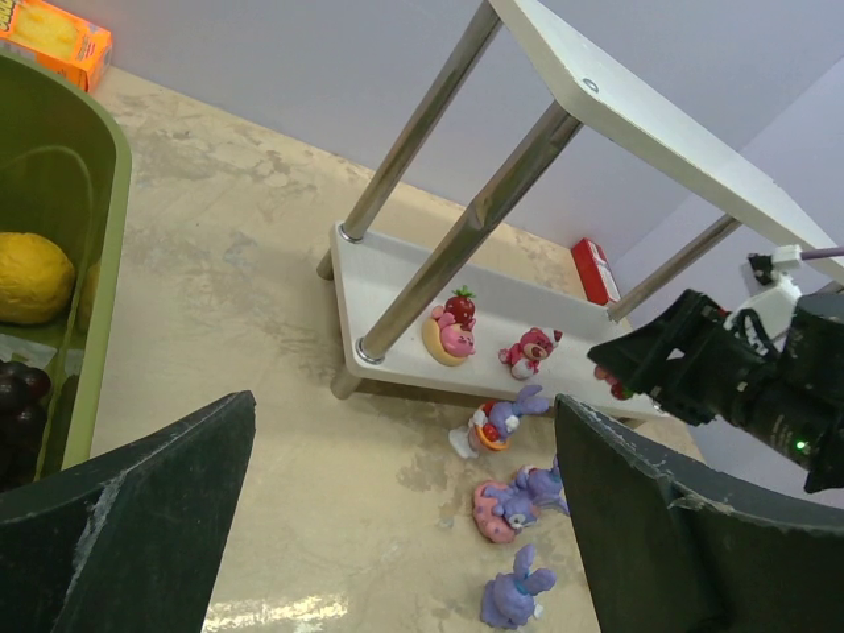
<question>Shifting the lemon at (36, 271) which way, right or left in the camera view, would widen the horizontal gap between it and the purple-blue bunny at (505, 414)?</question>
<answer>left</answer>
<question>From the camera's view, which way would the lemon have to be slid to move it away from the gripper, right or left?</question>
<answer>left</answer>
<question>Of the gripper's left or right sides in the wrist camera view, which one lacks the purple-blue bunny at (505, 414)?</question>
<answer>left</answer>
